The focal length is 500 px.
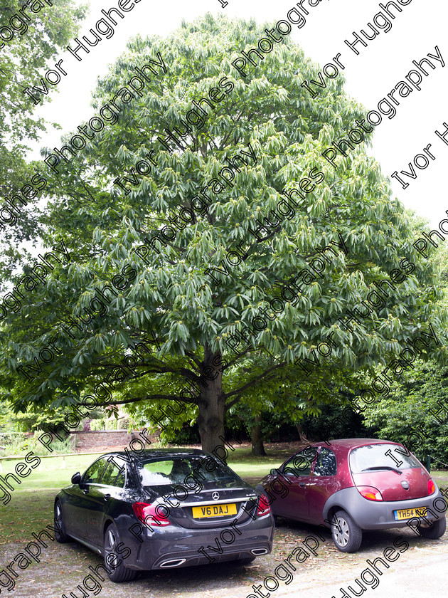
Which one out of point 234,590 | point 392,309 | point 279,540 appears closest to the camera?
point 234,590

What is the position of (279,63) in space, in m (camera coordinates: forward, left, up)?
(10.46, -1.15, 4.92)

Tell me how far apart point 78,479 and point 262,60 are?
8722 millimetres

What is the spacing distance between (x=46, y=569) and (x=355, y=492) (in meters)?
4.01

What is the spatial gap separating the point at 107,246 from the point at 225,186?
2364 mm

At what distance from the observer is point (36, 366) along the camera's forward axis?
26.9 ft

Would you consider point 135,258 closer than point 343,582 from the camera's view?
No

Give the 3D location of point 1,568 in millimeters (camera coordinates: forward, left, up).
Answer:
(6199, 2768, -3342)

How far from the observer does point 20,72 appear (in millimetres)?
12805

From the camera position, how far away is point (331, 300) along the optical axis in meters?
7.82

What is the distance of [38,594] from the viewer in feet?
17.2

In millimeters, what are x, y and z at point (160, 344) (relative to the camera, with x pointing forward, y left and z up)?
(9789, 1248, -885)

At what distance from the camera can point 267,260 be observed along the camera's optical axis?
28.6ft

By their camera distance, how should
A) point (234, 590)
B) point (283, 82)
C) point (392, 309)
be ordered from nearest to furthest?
point (234, 590), point (392, 309), point (283, 82)

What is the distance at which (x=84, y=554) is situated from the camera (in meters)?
6.81

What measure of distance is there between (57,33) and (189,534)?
42.4 ft

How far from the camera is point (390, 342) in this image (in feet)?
26.3

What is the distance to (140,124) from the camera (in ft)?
34.2

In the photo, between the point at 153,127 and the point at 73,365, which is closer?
the point at 73,365

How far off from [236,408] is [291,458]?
13770 millimetres

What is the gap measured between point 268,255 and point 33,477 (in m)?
16.1

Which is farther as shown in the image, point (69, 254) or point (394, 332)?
point (69, 254)

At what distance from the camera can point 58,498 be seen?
7742 millimetres
